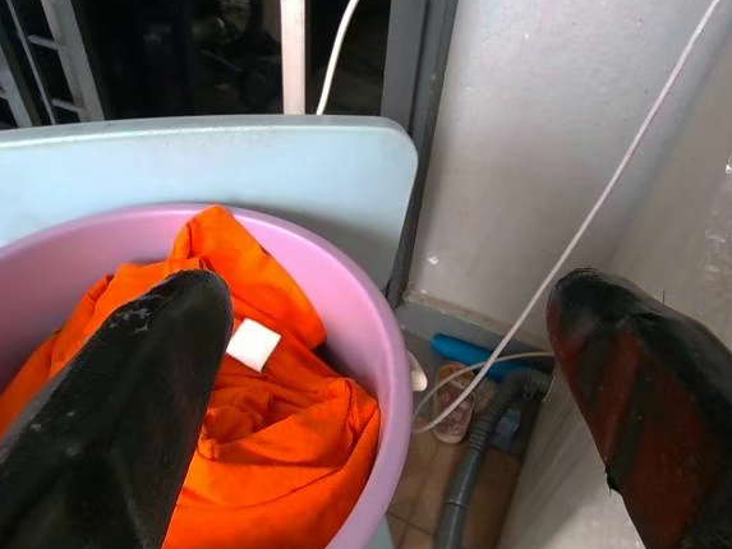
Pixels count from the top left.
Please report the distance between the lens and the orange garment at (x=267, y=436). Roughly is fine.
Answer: about 30 centimeters
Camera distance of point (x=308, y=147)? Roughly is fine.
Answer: about 44 centimeters
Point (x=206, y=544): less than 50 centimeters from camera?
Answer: yes
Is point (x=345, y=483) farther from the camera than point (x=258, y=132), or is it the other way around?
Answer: point (x=258, y=132)
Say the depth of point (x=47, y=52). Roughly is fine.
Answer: about 111 centimeters
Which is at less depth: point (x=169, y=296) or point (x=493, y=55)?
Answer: point (x=169, y=296)
